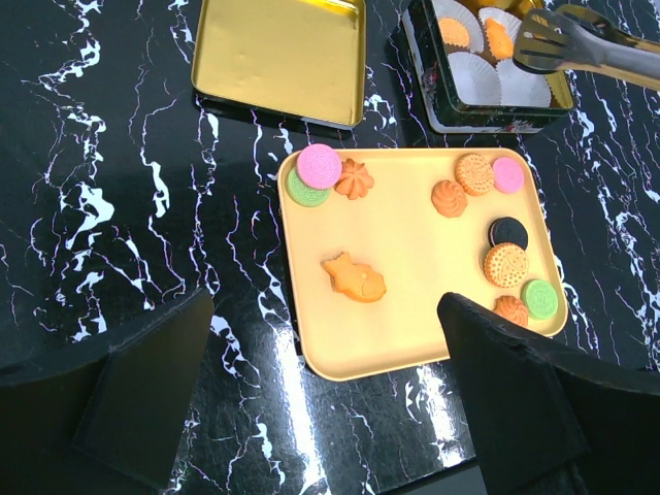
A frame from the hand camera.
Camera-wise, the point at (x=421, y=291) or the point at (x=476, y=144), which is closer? the point at (x=421, y=291)
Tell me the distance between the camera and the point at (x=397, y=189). approx. 42.8 centimeters
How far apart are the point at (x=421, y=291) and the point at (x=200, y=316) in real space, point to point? approx. 30.4 centimeters
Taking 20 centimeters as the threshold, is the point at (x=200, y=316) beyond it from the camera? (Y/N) N
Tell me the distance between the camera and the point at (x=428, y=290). approx. 41.1 centimeters
